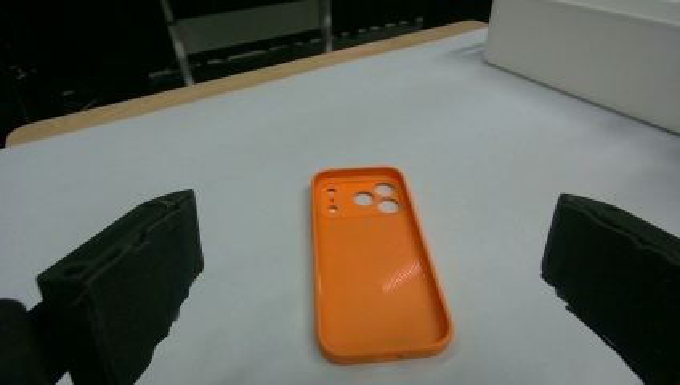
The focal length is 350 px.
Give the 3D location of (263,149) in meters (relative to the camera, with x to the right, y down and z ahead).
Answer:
(-0.074, -0.042, 0.338)

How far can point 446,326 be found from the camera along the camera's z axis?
0.646 ft

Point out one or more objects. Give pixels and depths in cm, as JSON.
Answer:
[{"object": "case", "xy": [377, 257], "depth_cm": 23.7}, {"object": "tray", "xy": [586, 56], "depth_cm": 38.2}]

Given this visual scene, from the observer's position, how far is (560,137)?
349mm

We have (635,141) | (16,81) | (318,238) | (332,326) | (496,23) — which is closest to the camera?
(332,326)

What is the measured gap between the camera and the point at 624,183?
11.53 inches

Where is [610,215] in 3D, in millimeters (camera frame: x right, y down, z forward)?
(56, 5, 72)

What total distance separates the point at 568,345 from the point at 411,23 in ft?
9.211

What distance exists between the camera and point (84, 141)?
35.3 centimetres

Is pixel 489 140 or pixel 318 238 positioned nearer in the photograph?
pixel 318 238

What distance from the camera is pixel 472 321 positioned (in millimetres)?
203

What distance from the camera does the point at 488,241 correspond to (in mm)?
248

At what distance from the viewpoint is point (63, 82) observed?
1623 millimetres

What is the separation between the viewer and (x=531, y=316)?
0.670 ft

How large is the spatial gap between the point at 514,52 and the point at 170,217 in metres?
0.493

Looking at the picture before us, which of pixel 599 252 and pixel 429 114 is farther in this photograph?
pixel 429 114

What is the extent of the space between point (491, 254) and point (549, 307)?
0.151ft

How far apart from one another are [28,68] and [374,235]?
1865 millimetres
